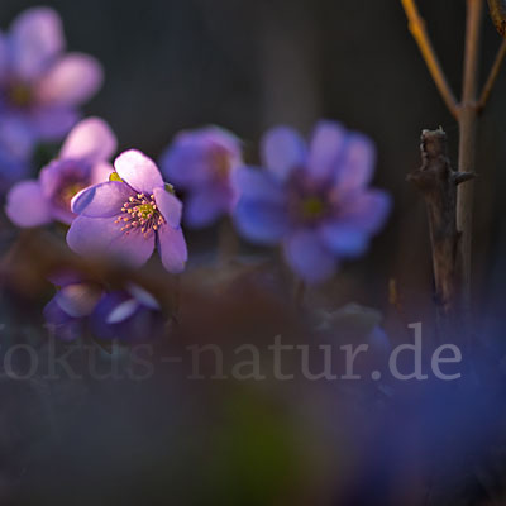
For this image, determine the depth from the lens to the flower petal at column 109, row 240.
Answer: roughly 0.195m
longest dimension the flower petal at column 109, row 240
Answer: roughly 0.015m
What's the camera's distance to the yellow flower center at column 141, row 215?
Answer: roughly 0.200m
